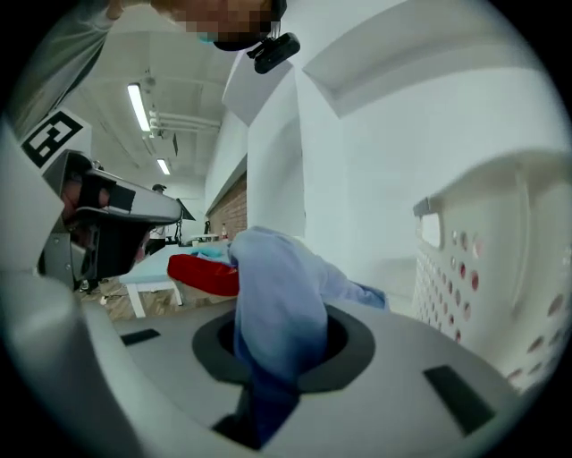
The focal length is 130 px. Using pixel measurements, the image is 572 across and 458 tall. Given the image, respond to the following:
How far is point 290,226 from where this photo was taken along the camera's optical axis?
33.1cm

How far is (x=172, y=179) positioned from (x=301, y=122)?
508.0 cm

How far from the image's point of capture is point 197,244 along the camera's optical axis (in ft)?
3.320

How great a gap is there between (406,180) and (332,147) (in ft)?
0.717

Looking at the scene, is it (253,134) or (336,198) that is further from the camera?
(253,134)

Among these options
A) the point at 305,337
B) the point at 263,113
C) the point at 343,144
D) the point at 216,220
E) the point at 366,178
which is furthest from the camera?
the point at 216,220

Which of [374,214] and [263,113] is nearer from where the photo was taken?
[374,214]

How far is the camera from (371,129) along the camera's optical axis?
1.001 ft

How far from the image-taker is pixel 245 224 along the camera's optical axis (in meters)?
1.189

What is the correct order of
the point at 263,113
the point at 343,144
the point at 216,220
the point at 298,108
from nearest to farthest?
1. the point at 298,108
2. the point at 343,144
3. the point at 263,113
4. the point at 216,220

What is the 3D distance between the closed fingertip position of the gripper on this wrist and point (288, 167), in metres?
0.305

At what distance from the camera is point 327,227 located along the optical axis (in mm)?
323

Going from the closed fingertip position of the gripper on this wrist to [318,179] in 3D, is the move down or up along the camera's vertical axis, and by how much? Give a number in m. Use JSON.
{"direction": "up", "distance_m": 0.169}

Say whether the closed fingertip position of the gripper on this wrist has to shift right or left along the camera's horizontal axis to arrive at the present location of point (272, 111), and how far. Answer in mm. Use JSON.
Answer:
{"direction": "left", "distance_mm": 42}

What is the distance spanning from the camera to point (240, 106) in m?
0.502

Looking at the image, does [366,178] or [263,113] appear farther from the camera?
[263,113]

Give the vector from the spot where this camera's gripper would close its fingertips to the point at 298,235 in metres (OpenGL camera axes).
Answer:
(0.035, 0.034, -0.200)

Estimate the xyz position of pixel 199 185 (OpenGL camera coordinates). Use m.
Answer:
(-2.893, 1.413, -3.994)

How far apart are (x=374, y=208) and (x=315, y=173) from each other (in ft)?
0.618

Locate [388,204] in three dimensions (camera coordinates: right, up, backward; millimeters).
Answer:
(265, 60, -296)

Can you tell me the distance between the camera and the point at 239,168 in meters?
0.993

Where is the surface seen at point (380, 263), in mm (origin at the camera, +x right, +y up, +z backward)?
(256, -97, -315)

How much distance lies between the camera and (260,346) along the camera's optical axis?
6.0cm

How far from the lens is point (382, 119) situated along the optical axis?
0.270 meters

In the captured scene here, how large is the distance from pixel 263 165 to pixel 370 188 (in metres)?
0.357

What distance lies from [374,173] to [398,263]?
248mm

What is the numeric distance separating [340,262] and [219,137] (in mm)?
2495
